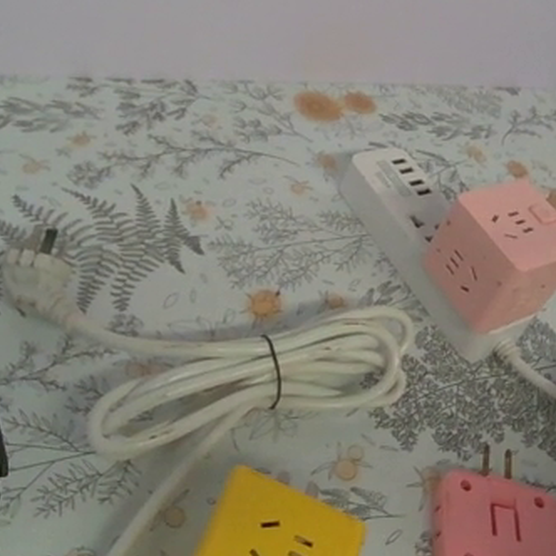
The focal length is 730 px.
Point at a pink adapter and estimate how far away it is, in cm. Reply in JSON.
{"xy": [508, 248], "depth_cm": 38.9}
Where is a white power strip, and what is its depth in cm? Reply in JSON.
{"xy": [389, 191], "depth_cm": 49.1}
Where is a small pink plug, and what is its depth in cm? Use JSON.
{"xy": [498, 538], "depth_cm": 34.6}
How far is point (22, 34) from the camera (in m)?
0.500
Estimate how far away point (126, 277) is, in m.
0.419
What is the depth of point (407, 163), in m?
0.520
